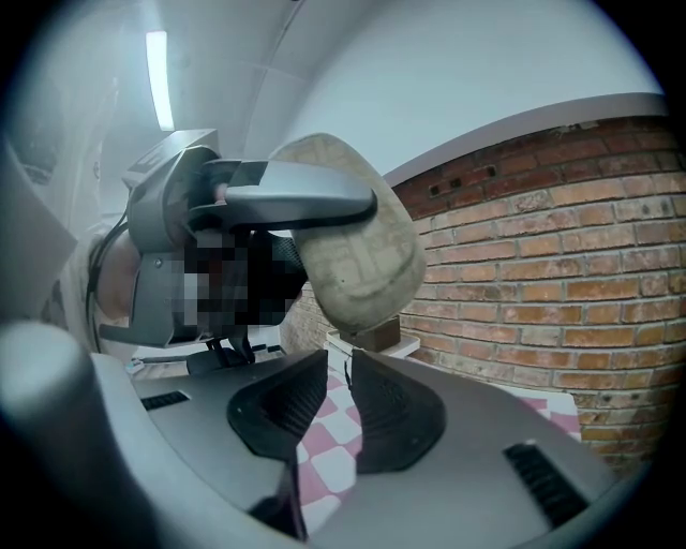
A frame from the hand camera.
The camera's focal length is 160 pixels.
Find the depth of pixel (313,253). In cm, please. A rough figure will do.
Close to 10 centimetres.
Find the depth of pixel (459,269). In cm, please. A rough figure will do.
Close to 44 centimetres.
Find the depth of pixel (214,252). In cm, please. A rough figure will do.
Close to 10 centimetres.
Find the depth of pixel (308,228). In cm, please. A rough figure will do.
Close to 10 centimetres.
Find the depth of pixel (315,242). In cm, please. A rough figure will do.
Close to 10 centimetres.
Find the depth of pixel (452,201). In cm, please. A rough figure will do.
Close to 44 centimetres.
